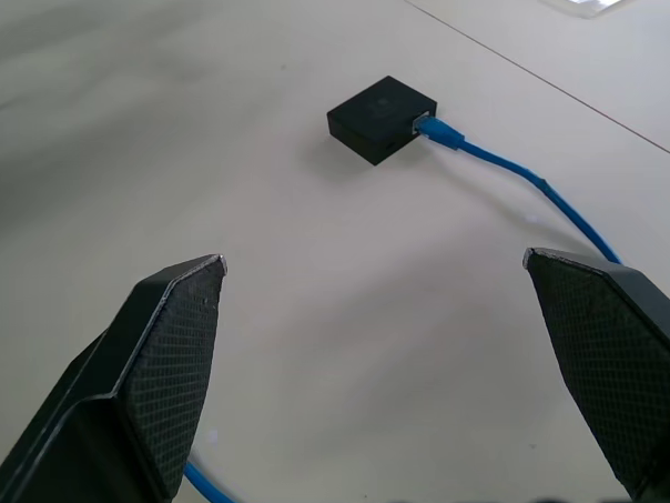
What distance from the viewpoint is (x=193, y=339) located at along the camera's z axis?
80mm

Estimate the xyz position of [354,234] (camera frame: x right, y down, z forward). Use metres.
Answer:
(0.010, -0.008, 0.220)

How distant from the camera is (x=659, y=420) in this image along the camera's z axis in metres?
0.061

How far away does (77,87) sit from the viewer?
0.326 m

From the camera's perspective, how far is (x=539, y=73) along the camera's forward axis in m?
0.286

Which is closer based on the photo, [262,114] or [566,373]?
[566,373]

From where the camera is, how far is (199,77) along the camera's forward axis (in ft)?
1.046

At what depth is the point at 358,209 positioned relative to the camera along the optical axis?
0.757 ft

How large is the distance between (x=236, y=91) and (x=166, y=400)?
0.274 meters

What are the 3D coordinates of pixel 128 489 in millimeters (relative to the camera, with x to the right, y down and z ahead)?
(-29, 34, 62)

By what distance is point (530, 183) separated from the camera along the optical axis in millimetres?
230

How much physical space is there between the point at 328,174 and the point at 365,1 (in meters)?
0.201

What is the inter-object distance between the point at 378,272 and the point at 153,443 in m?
0.149

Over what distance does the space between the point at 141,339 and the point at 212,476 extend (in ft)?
0.386

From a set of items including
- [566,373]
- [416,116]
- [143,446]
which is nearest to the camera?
[143,446]

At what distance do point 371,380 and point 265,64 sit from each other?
247mm

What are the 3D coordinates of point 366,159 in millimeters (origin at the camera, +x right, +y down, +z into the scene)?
(18, -53, 253)

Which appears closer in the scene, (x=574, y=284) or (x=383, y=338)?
(x=574, y=284)

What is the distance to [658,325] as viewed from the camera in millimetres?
62

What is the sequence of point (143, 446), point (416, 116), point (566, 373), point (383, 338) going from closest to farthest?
point (143, 446)
point (566, 373)
point (383, 338)
point (416, 116)

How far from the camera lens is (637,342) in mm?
65

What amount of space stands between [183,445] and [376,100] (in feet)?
0.773

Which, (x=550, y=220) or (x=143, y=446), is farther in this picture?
(x=550, y=220)
